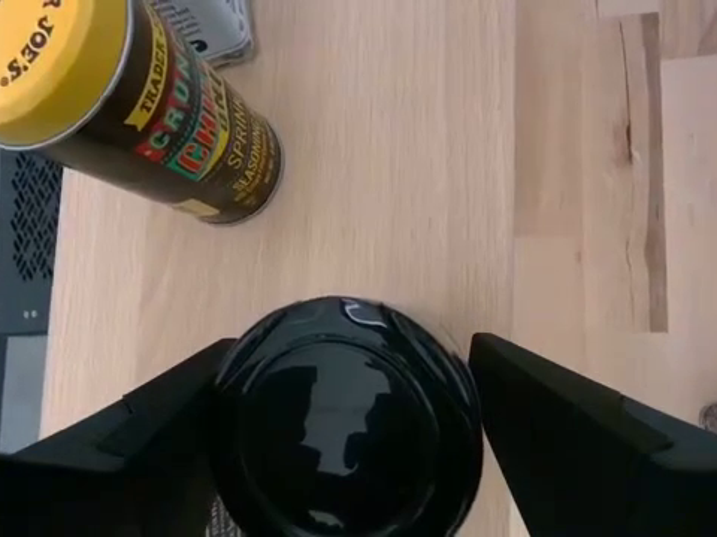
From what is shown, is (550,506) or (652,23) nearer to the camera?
(550,506)

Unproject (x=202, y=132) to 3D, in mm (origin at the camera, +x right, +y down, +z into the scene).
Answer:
(-44, -39, 133)

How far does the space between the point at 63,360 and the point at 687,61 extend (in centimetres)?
38.2

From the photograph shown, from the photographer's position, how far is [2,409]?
1196mm

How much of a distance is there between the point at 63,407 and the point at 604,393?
212 millimetres

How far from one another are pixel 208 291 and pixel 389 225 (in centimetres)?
7.7

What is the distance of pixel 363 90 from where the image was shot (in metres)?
0.188

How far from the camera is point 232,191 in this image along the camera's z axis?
0.166 meters

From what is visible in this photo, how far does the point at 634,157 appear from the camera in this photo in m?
0.307

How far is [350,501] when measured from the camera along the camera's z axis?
7.0 centimetres

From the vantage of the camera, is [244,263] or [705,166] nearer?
[244,263]

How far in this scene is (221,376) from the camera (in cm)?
8.2

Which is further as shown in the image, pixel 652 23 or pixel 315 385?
pixel 652 23

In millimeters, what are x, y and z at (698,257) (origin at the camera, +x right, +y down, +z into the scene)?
(196, -6, 295)

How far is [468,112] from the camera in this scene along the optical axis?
0.180m

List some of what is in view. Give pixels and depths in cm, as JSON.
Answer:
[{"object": "black-lidded jar", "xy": [345, 410], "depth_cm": 7.3}, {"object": "shelf", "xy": [436, 178], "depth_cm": 18.0}, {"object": "yellow-lidded jar", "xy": [82, 82], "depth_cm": 9.4}]

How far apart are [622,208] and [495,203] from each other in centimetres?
17.2

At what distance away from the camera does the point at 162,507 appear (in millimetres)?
63
